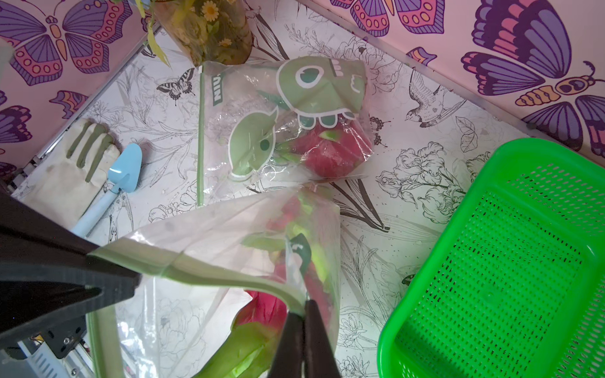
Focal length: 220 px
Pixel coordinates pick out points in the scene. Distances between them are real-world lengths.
[request] what is distance between the point at x=555, y=204 and the point at x=337, y=349
Reply in plain English.
[reply] Roughly 39.6cm in a straight line.
[request] Tell me the distance from the camera to the point at x=414, y=141. Reply in plain English.
[reply] The depth is 41.3cm.
[request] Find the real distance, not the image one, between the point at x=166, y=216 and the point at x=414, y=141. Reply in plain English.
[reply] That's roughly 48.6cm.
[request] Which is nearer to the camera, would you say: the point at x=390, y=102 or the point at x=337, y=349? Reply in plain English.
[reply] Going with the point at x=337, y=349.
[request] Checking: how far is the point at x=166, y=216 from my camera right now? Reply in plain English.
[reply] Depth: 42.7cm.
[request] Depth of the point at x=417, y=237 from the viewer? Reply in plain English.
[reply] The depth is 37.9cm.
